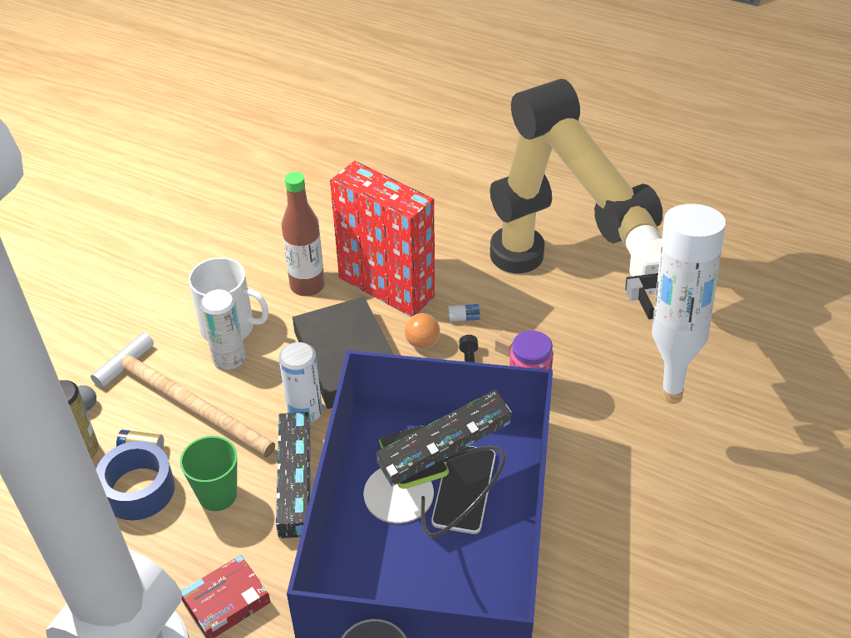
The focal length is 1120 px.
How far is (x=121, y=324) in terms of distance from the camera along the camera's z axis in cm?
183.3

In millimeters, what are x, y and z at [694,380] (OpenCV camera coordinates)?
(419, 96, 1738)

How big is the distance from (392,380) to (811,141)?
1.029m

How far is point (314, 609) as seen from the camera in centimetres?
137.5

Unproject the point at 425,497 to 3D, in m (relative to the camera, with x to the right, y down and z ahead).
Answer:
(0.001, 0.253, 1.585)

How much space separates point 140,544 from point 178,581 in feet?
0.274

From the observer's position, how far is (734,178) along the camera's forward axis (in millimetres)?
2075

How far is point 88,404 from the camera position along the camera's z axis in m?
1.687

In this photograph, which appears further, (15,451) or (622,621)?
(622,621)

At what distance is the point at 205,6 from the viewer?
250.6 cm

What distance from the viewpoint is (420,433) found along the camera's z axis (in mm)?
1526

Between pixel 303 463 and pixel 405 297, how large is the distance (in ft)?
1.165

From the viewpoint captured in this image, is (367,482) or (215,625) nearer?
(215,625)

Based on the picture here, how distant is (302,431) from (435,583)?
0.304 metres

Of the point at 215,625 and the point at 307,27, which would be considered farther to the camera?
the point at 307,27

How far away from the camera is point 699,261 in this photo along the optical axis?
1.407 metres

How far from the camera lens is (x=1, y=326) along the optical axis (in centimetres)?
93.9
